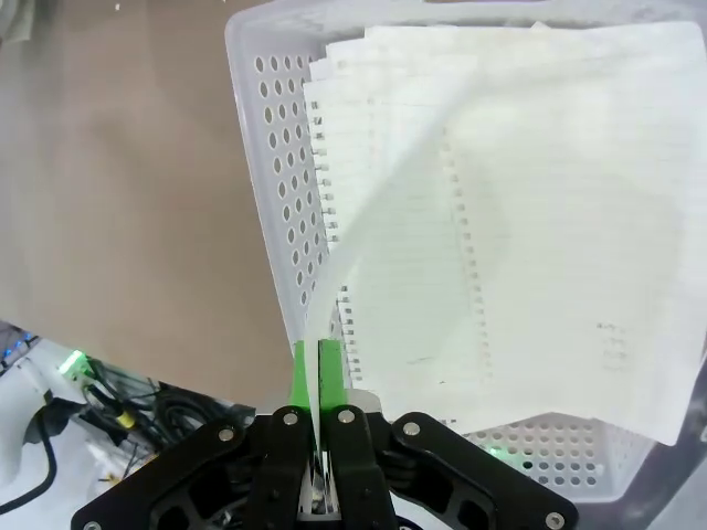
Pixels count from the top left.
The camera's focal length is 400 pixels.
Quick sanity check: the spot at pixel (360,342) more than 51 centimetres out from the camera? Answer: no
Quick sanity check: the spot at pixel (524,401) more than 34 centimetres out from the camera? Answer: no
Quick sanity check: the white slotted basket at (260,145) more than 38 centimetres out from the camera? Answer: no
Quick sanity check: the spot at pixel (199,86) more than 10 centimetres out from the camera? Answer: yes
